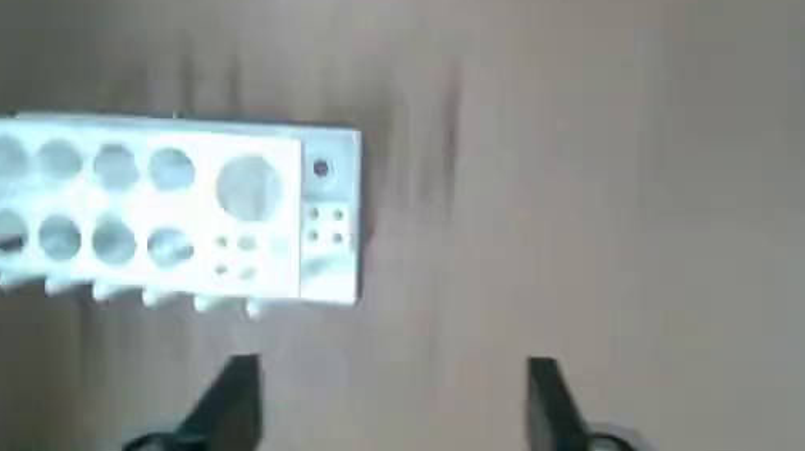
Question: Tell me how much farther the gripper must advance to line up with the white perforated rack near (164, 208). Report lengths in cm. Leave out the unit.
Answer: 12.1

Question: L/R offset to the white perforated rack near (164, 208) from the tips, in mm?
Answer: 110 to the left

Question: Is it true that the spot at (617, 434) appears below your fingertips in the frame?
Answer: yes

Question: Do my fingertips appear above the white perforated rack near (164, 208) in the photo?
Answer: no

